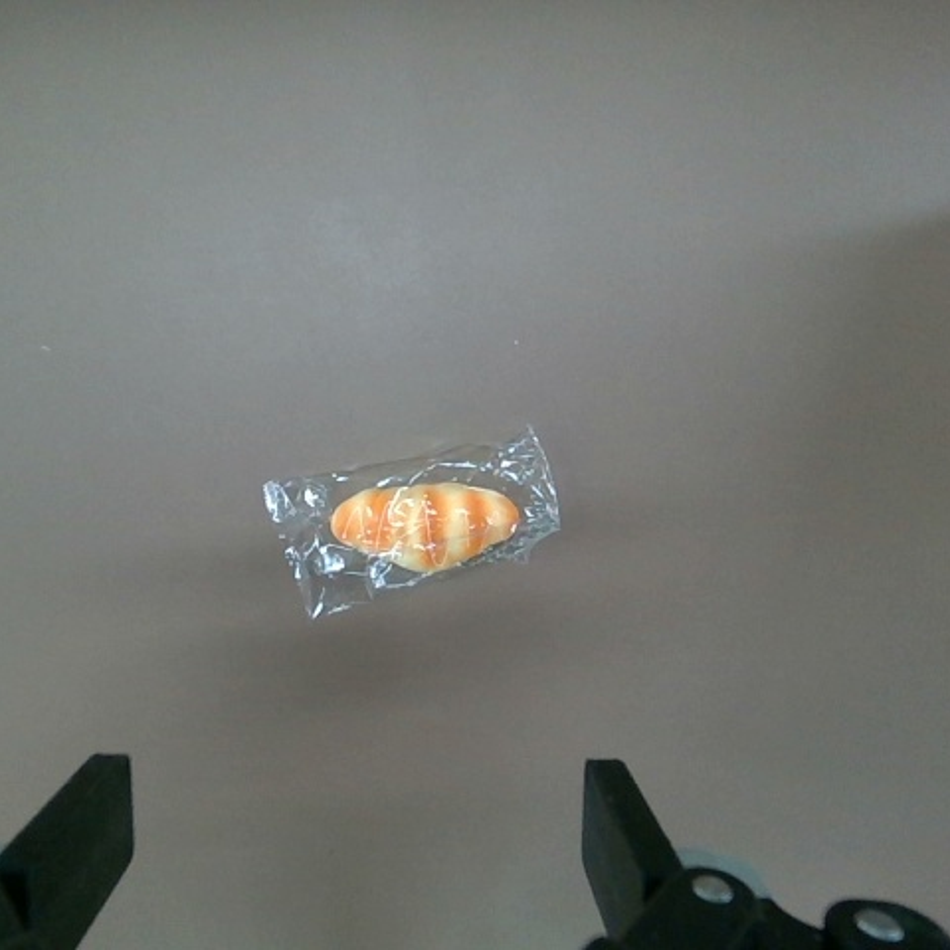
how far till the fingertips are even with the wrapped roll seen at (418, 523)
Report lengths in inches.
About 14.2 in
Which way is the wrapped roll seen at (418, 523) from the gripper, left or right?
Right
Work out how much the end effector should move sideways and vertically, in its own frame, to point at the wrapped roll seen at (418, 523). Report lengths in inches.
0.8 in to the right, 1.3 in down
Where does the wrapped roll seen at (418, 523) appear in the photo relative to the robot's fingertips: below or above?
Above
